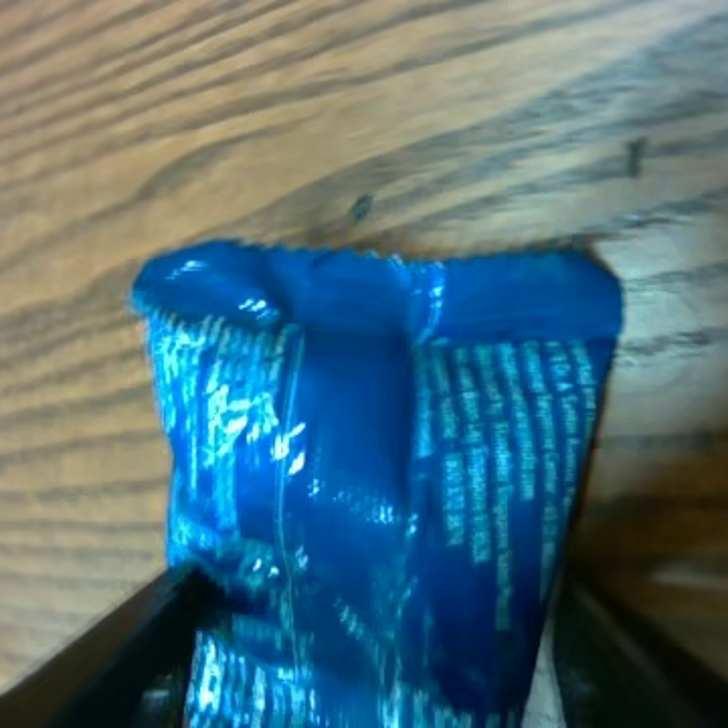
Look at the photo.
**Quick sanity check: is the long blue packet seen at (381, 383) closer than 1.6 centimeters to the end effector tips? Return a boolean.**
False

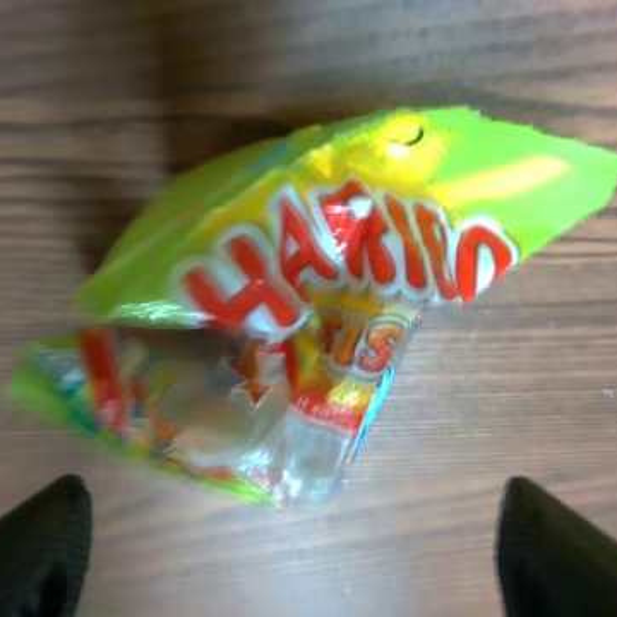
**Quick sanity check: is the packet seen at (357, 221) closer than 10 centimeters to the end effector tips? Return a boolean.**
True

